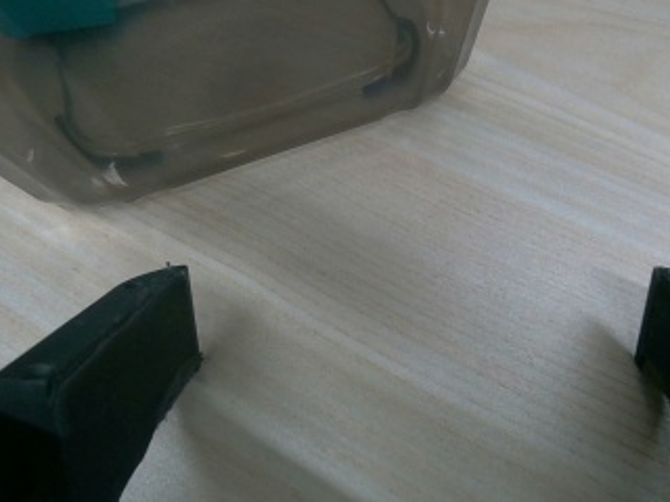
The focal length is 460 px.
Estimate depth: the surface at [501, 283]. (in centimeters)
10.3 cm
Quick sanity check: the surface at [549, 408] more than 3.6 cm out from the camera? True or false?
true
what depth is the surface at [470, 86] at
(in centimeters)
13.1 cm
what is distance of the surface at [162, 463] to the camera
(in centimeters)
9.3 cm
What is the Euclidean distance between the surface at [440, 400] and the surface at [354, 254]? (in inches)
1.5 in
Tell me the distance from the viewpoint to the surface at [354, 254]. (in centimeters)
11.0 cm
